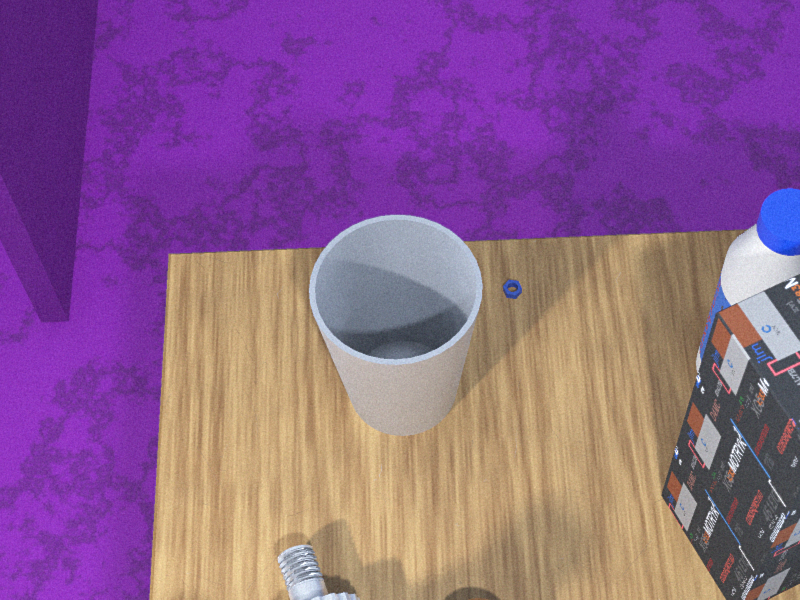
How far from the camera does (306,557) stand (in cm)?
77.6

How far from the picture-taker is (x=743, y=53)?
2.117m

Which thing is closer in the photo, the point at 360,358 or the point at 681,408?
the point at 360,358

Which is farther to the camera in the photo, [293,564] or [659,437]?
[659,437]

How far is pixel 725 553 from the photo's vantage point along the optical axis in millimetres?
759

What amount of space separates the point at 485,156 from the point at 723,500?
1.348 metres

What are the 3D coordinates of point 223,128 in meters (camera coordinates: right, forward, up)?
(-0.243, 2.084, 0.236)

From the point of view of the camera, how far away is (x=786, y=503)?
657mm

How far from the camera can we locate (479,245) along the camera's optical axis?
2.961 feet

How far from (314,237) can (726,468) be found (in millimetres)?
1319

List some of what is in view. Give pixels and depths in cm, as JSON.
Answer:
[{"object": "nut", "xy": [514, 285], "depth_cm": 88.5}]

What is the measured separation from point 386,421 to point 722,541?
0.621 feet

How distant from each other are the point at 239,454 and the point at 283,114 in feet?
4.265

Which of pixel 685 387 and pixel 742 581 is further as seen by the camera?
pixel 685 387

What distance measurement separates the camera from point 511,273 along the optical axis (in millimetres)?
892

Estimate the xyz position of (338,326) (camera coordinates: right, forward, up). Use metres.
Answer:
(-0.033, 0.813, -0.014)

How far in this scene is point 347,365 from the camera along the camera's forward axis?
0.764 meters

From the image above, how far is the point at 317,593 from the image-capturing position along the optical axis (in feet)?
2.510
